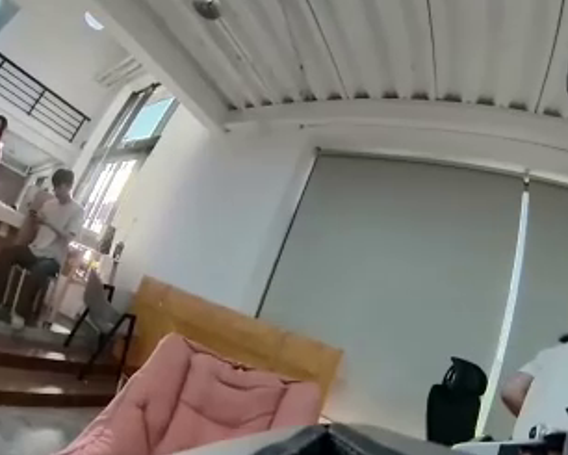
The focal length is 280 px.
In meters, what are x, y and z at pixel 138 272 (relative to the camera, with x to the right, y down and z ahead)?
(-1.454, 0.394, 2.675)

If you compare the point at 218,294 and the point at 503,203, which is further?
the point at 218,294

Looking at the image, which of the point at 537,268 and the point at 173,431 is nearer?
the point at 173,431

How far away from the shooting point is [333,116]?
7.338 feet

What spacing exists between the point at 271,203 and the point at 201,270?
2.597 feet

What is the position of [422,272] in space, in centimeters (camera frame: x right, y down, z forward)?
(88.6, 26.4, 165.3)

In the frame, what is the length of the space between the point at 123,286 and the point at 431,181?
2960 millimetres

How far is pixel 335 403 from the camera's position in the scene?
153.4 cm

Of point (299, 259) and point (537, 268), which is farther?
point (299, 259)

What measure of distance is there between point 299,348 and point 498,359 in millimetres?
1204

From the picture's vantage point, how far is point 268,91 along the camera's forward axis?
2.518 metres

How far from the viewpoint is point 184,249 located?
2486mm

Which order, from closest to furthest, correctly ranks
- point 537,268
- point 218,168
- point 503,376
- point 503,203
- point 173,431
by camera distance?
point 173,431 < point 503,376 < point 537,268 < point 503,203 < point 218,168

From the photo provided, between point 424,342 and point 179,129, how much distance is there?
3.531 m

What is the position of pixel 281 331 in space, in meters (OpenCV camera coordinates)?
(-0.028, 0.647, 1.680)

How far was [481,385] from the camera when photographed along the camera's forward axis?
0.971 m

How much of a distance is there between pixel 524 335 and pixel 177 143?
377.3cm

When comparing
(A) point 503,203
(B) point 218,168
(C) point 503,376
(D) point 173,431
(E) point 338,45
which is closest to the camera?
(D) point 173,431

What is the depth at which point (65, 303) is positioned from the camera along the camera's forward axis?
7.103 feet

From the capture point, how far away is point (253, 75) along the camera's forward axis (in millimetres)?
2383

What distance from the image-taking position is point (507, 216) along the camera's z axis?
1.538m

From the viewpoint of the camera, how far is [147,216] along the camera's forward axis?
3.011 meters

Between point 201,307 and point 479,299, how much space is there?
191.3cm
